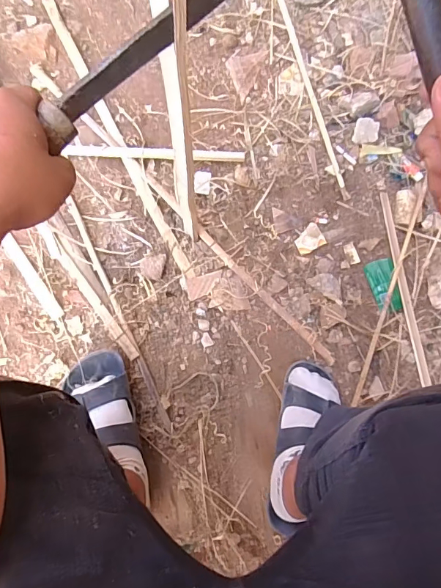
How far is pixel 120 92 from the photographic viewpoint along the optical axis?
0.881 m

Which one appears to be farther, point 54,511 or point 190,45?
point 190,45

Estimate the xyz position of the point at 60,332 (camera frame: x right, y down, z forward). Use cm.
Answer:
(-28.2, 6.8, 73.8)

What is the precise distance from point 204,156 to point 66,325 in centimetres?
41.9

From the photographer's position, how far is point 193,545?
677 millimetres

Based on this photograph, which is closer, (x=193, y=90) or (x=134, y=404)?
(x=134, y=404)

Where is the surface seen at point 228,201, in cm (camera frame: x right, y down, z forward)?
(1.5, -18.0, 82.3)

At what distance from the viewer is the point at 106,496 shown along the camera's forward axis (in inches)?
13.35

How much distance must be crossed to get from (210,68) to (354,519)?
0.891 metres

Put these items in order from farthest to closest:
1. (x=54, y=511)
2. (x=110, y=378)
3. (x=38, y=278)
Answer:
(x=38, y=278), (x=110, y=378), (x=54, y=511)

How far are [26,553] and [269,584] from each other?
0.660 feet

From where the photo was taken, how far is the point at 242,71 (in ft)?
2.965

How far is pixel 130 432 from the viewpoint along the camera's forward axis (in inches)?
25.09

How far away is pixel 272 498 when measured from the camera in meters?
0.656

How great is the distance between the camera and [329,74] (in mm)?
898

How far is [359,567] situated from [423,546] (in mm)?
50

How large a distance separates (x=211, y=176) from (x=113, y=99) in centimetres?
26.8

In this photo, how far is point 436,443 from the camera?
0.316 metres

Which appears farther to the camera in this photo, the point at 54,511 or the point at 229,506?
the point at 229,506

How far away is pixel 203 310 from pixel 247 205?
0.761 feet

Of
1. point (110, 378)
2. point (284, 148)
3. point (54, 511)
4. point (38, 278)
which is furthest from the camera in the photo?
point (284, 148)

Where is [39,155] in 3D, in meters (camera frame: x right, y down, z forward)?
(-0.117, -0.090, 0.273)

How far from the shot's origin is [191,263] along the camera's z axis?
2.517 feet
